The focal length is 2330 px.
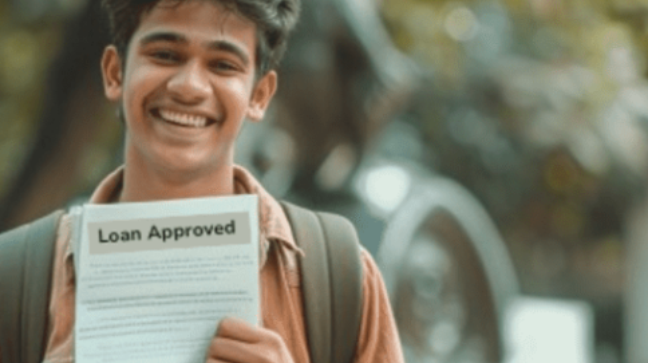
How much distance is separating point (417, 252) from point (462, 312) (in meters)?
0.43

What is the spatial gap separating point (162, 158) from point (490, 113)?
791 inches

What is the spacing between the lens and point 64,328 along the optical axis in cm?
277

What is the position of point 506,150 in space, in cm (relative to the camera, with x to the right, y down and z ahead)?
(210, -35, 2672)

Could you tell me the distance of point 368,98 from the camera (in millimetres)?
10229

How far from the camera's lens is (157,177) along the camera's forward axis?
285 centimetres

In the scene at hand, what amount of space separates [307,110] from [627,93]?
32.2 feet

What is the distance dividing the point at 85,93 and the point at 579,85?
10.6m

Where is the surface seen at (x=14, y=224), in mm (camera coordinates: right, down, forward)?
(-1296, 179, 9782)

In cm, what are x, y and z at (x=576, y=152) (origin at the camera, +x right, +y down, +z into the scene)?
(243, -28, 2239)

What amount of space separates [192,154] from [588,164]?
1982 centimetres

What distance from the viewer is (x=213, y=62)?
286 cm

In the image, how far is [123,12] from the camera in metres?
2.90

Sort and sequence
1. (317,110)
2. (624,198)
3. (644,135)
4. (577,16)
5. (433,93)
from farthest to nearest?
(624,198) > (644,135) > (433,93) > (577,16) > (317,110)

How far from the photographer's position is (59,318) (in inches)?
110

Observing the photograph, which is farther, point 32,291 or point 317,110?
point 317,110

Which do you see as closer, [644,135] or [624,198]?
[644,135]

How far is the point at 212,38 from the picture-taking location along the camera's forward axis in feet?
9.33

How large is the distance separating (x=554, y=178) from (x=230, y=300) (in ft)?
85.4

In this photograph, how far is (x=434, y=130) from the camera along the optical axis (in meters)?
24.8

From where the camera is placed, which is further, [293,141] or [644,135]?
[644,135]

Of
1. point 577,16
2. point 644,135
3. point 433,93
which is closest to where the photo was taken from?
point 577,16

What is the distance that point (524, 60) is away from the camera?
22445mm
